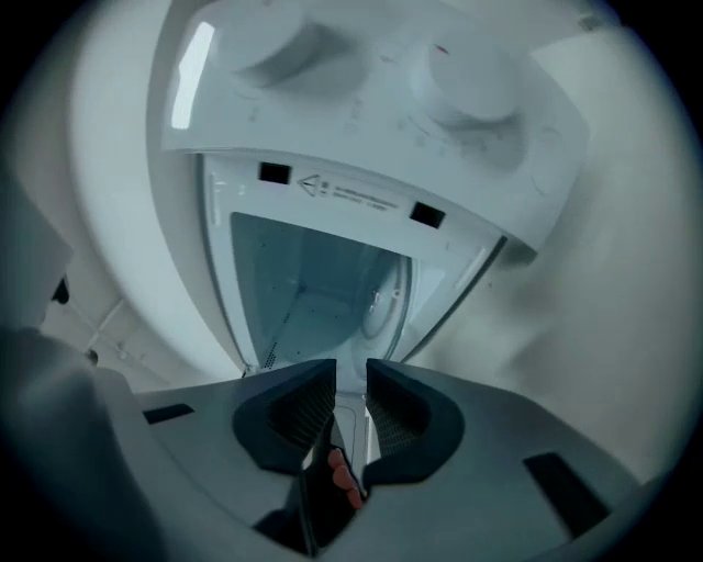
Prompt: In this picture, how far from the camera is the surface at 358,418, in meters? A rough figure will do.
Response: 0.25m

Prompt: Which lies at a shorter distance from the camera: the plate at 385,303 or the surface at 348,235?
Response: The surface at 348,235

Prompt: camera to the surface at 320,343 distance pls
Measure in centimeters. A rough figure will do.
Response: 36cm

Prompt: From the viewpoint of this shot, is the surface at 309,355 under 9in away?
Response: No

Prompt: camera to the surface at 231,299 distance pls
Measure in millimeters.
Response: 155mm

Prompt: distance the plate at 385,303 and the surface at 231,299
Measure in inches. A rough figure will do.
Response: 8in

